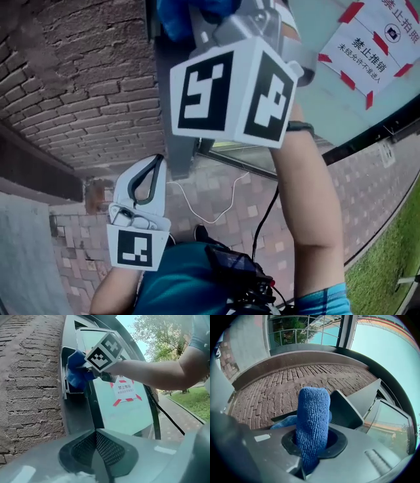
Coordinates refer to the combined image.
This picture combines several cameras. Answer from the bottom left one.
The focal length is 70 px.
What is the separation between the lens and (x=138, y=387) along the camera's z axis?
77.0 cm

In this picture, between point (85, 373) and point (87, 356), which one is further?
point (85, 373)

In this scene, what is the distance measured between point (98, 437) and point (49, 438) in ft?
1.09

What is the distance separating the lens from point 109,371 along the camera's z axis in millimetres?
219

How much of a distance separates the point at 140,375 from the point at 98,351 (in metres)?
0.15

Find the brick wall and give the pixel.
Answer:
[21, 387]

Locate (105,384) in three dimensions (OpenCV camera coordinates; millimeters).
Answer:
(10, -139, 636)

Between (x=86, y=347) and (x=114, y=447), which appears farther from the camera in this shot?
(x=86, y=347)

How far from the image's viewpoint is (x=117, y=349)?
0.14 metres

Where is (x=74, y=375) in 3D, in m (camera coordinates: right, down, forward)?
(-0.127, -0.098, 0.244)

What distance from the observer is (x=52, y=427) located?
0.858 feet

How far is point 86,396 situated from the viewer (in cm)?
32.4

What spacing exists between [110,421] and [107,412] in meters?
0.09

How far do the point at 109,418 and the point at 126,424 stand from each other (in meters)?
0.19

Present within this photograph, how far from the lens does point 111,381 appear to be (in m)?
0.26

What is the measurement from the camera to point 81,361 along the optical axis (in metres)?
0.22

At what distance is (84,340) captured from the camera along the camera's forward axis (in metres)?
0.69

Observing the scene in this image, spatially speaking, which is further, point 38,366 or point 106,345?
point 38,366
